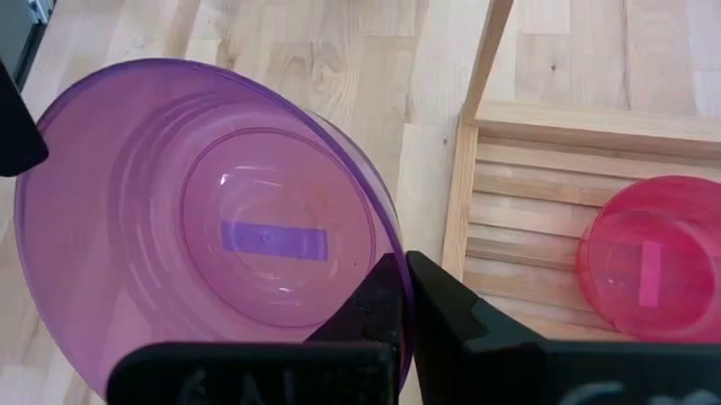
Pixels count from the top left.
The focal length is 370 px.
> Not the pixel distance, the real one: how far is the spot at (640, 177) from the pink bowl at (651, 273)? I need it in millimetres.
76 millimetres.
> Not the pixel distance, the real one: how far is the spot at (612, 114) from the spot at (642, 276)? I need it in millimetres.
124 millimetres.
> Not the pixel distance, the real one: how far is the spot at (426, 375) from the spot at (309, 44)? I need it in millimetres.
352 millimetres.
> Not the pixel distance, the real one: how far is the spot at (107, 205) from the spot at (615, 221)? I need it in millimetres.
319 millimetres.
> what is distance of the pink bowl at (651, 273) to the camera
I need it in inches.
10.4 inches.
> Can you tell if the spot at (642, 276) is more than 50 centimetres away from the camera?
No.
